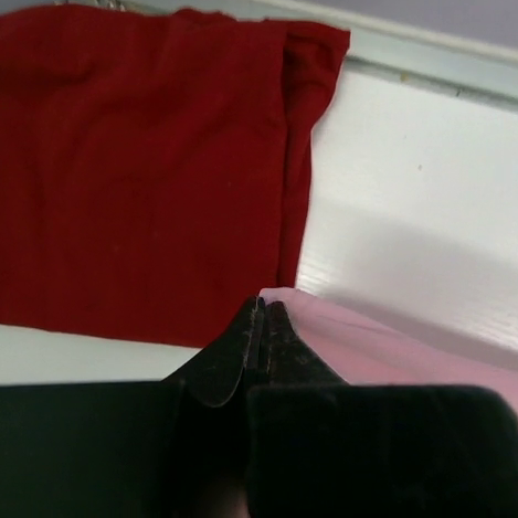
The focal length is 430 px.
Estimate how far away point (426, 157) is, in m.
0.266
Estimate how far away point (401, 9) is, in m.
0.268
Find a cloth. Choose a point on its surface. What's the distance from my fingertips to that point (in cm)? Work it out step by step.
Where the fingertips would meet: pixel (268, 306), depth ≈ 14.9 cm
Cloth: pixel (129, 148), depth ≈ 26.8 cm
Forward = object depth − fingertip depth = 26.8 − 14.9 = 11.9 cm
Right of the fingertips ≈ -9.1 cm
Down from the fingertips ≈ -8.5 cm
Total distance = √(forward² + right² + down²) = √(11.9² + (-9.1)² + (-8.5)²) = 17.2 cm
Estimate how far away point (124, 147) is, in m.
0.269
